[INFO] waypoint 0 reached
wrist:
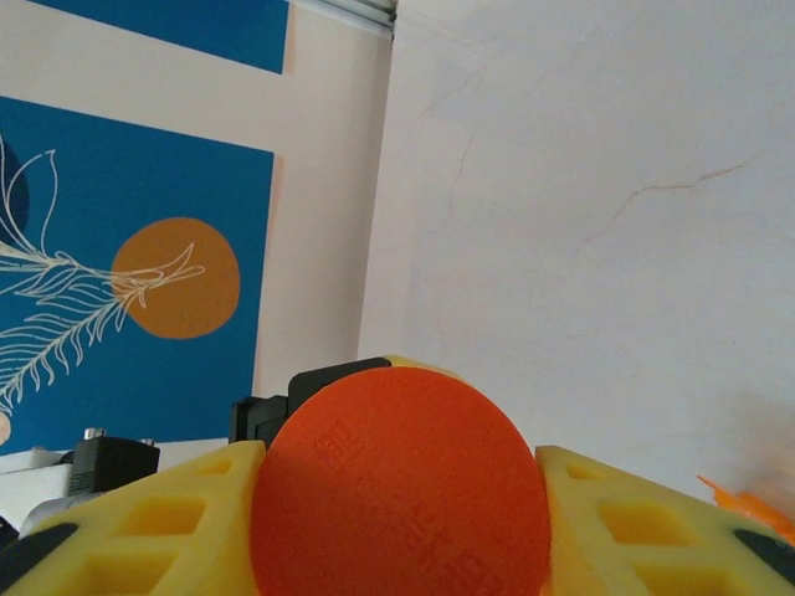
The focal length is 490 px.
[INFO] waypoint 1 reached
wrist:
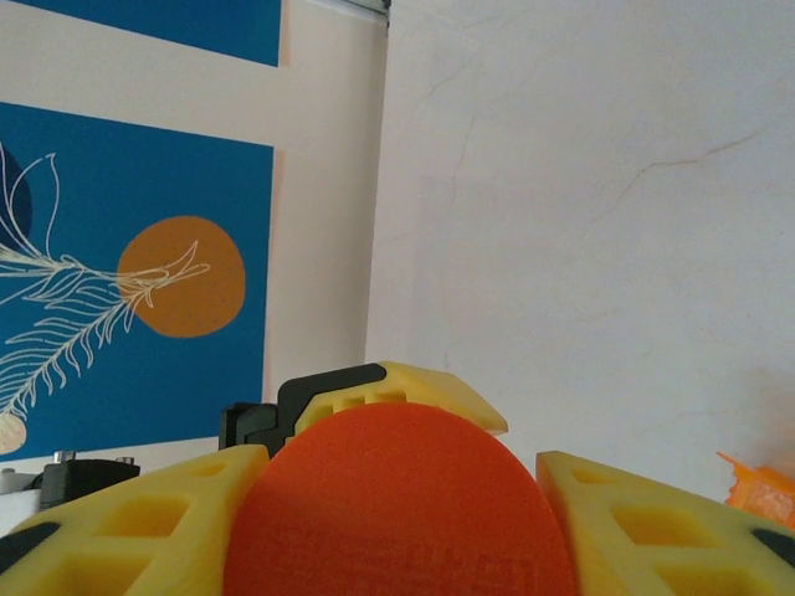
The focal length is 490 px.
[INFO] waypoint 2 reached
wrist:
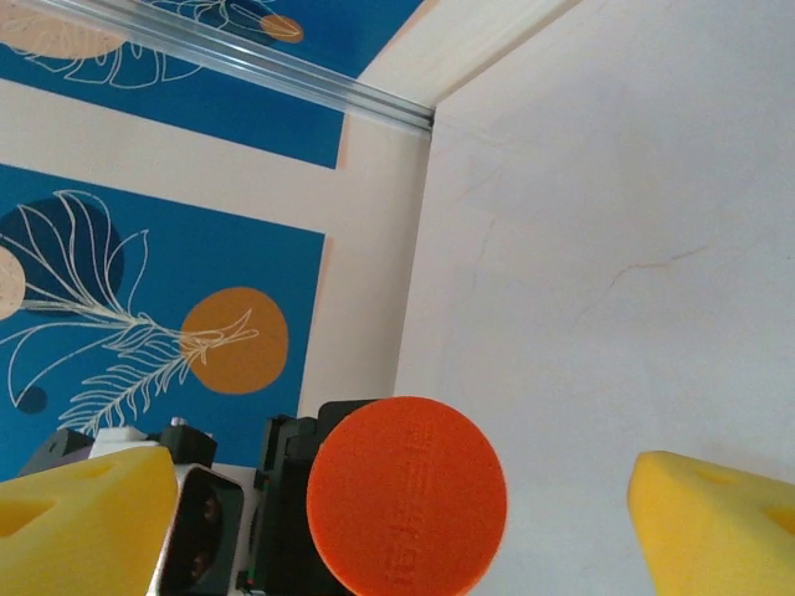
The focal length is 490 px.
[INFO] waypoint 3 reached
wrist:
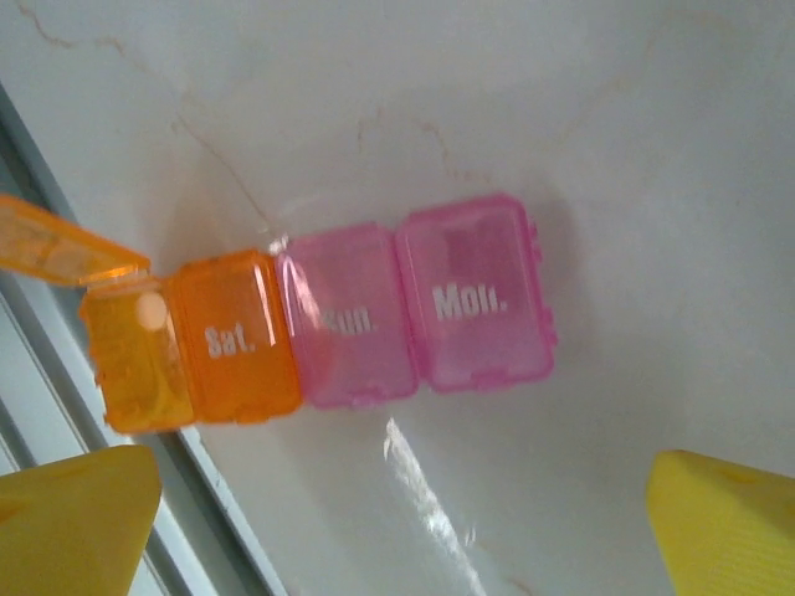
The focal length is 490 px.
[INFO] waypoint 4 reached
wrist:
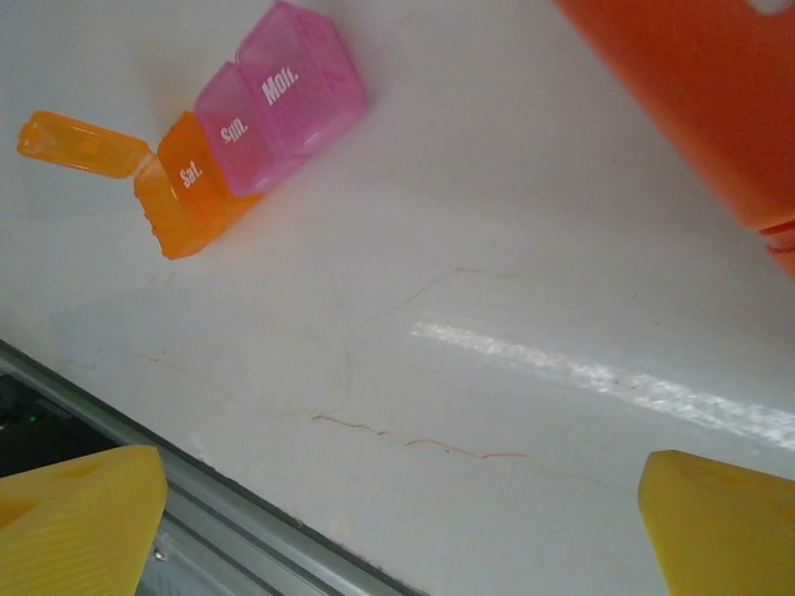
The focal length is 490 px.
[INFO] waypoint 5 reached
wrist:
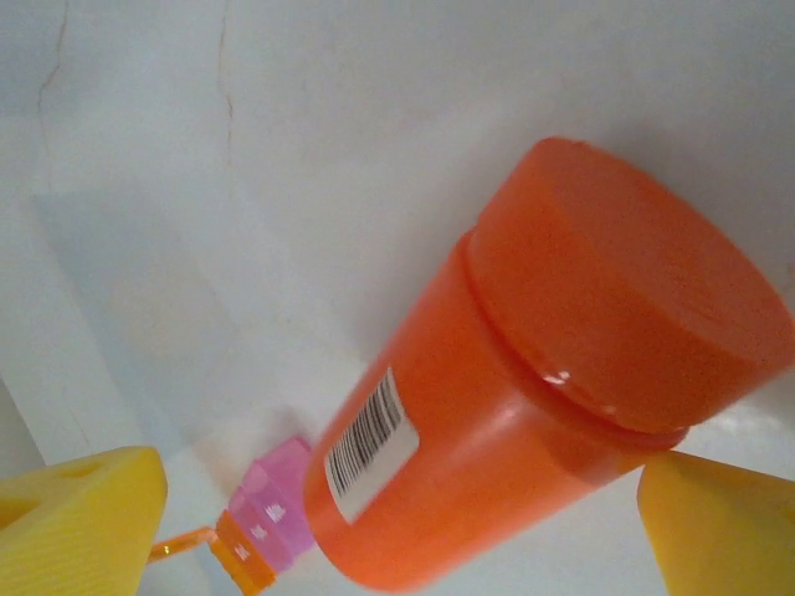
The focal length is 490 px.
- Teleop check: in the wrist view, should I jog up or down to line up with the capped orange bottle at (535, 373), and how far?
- Offset is 29 millimetres up.
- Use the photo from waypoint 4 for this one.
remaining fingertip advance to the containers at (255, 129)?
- It's 99 millimetres.
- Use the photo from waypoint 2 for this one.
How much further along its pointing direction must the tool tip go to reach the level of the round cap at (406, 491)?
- Roughly 22 millimetres.
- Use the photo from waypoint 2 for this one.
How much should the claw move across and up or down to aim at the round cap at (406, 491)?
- About 1 millimetre right and 29 millimetres down.
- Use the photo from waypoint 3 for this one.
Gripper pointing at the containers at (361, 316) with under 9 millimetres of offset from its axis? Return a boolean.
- False
